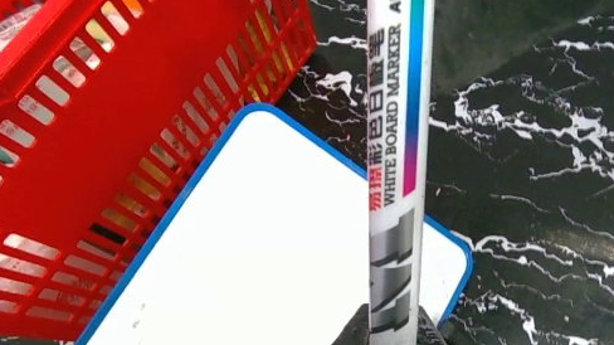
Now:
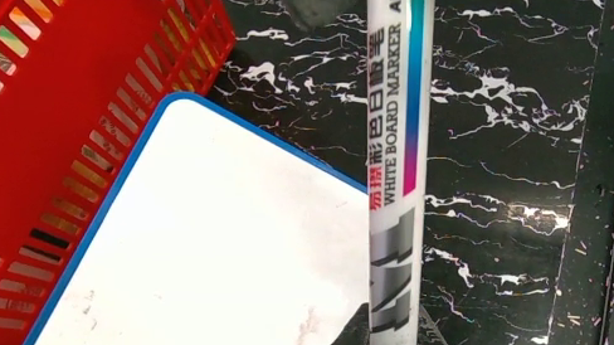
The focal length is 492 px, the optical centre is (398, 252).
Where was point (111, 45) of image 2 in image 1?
[194, 44]
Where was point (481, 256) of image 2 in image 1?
[550, 312]
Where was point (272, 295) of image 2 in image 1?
[325, 328]
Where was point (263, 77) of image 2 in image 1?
[339, 86]
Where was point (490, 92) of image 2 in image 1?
[579, 133]
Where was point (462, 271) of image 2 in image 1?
[527, 325]
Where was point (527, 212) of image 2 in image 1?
[607, 270]
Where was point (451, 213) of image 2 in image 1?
[522, 260]
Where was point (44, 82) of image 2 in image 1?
[124, 77]
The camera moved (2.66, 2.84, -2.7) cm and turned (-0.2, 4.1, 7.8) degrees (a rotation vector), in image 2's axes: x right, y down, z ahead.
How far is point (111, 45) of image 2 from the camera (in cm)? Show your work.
Match in image 1: (194, 44)
Lens distortion: small
Without the rotation = (194, 44) rotated by (0.2, -4.1, -7.8) degrees = (123, 68)
Shift in y = 68 - 45 = 23 px
Pixels from centre = 68 - 252 = -184 px
Depth = (focal length * move down - pixels from centre * move ahead) / shift = (492 * 2.84 - (-184) * (-2.7)) / 23 = (1397.28 - 496.8) / 23 = 900.48 / 23 = 39.2 cm
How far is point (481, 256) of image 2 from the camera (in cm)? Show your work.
Match in image 1: (550, 312)
Lens distortion: small
Without the rotation = (550, 312) rotated by (0.2, -4.1, -7.8) degrees = (519, 291)
Shift in x = 519 - 481 = 38 px
Pixels from centre = 519 - 398 = 121 px
Depth = (focal length * move right - pixels from centre * move ahead) / shift = (492 * 2.66 - 121 * (-2.7)) / 38 = (1308.72 - (-326.7)) / 38 = 1635.42 / 38 = 43.0 cm
